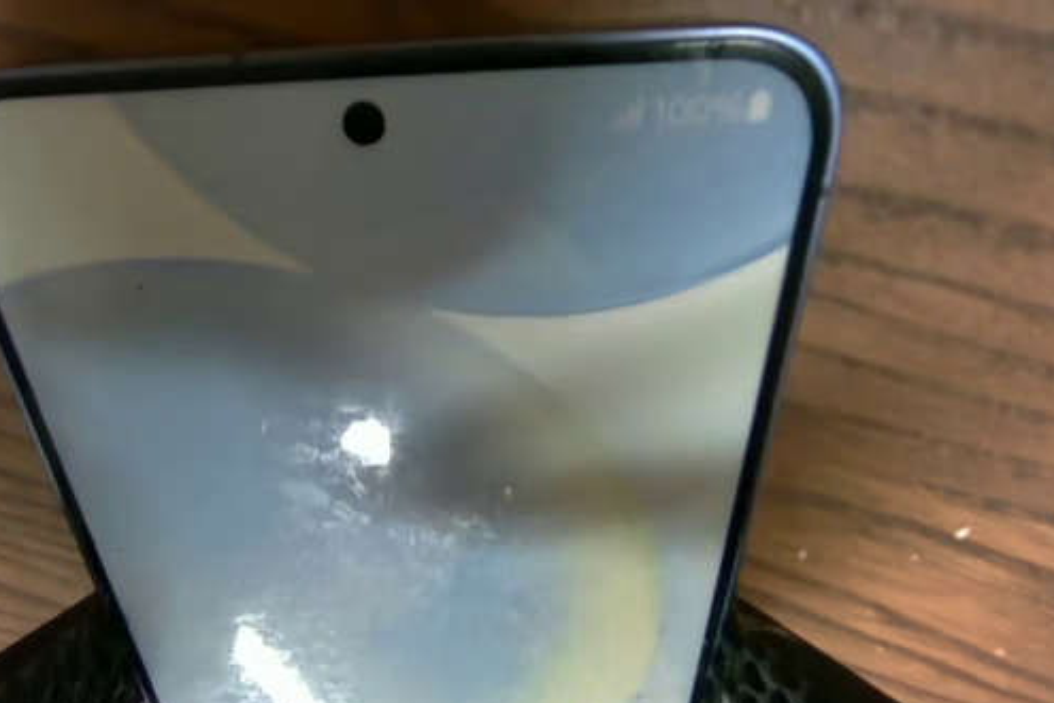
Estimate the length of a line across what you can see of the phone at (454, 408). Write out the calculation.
Physical size ≈ 7.6 cm
Opposite edges: (34, 432), (776, 390)
Apparent size = √((776 − 34)² + (432 − 390)²) = 743 px
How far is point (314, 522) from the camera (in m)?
0.075
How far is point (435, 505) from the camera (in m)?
0.073
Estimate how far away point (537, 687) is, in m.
0.088
